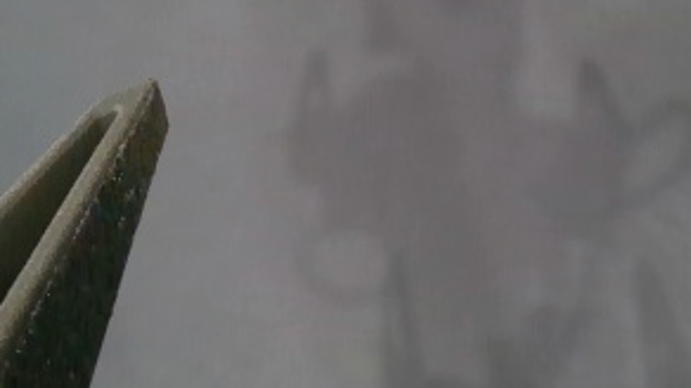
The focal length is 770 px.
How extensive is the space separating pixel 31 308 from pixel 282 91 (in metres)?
0.236

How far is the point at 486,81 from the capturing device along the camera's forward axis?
302 millimetres

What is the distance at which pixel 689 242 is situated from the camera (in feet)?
1.022

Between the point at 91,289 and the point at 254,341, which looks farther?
the point at 254,341

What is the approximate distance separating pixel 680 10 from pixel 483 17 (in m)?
0.076

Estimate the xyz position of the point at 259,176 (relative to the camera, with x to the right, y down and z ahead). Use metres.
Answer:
(-0.035, -0.008, 0.325)

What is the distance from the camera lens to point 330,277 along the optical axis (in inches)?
13.21

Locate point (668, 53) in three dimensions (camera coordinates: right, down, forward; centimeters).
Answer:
(12.7, -5.5, 29.0)

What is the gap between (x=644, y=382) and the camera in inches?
13.08

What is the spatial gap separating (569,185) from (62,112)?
21.2 centimetres

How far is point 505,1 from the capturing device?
0.291 metres

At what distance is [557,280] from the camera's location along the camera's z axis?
0.323 meters

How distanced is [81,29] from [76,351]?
0.247 metres

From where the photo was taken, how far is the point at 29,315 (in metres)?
0.082

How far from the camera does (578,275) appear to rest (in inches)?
12.67

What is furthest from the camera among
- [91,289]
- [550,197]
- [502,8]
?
[550,197]

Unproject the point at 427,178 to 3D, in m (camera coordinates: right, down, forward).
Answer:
(0.034, -0.007, 0.317)

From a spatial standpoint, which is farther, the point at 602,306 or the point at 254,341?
the point at 254,341

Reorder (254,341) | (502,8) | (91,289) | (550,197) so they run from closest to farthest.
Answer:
(91,289) → (502,8) → (550,197) → (254,341)

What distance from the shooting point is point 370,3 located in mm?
298

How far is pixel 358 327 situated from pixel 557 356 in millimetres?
87

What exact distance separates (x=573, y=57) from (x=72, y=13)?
0.202m

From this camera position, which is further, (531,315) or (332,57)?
(531,315)
